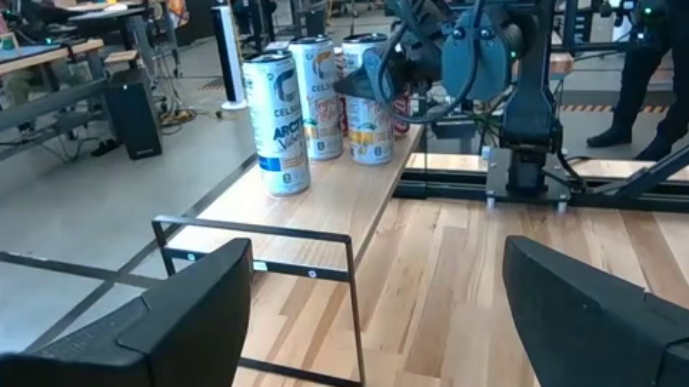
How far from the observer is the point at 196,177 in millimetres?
3156

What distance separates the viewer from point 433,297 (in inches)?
22.74

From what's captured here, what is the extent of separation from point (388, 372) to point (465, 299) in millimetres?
145

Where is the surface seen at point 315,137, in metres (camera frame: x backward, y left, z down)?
(-0.593, 0.038, -0.072)

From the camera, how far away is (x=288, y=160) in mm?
513

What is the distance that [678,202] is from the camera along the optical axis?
0.689 meters

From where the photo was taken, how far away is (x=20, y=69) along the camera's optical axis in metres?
3.063

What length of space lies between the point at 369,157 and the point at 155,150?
336.7 centimetres

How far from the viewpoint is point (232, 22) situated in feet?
14.280

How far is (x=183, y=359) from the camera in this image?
0.070 metres

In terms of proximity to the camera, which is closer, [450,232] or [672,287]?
[672,287]

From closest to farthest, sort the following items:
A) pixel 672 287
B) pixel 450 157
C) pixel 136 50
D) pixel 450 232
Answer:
pixel 672 287 → pixel 450 232 → pixel 450 157 → pixel 136 50

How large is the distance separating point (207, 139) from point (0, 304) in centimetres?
206.5

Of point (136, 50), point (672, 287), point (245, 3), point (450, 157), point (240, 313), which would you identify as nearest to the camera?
point (240, 313)

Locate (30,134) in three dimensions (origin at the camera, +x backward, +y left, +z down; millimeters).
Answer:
(-3632, 2518, -470)

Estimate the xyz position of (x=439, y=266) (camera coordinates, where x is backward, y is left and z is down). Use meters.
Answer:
(-0.632, -0.128, 0.098)

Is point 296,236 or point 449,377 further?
point 449,377

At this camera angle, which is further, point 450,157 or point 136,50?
point 136,50

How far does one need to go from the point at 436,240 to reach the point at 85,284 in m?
2.009

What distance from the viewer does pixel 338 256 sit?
1.344ft

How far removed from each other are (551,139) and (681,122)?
89.00 inches

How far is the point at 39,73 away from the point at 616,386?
4093 mm

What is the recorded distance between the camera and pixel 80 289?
6.903ft
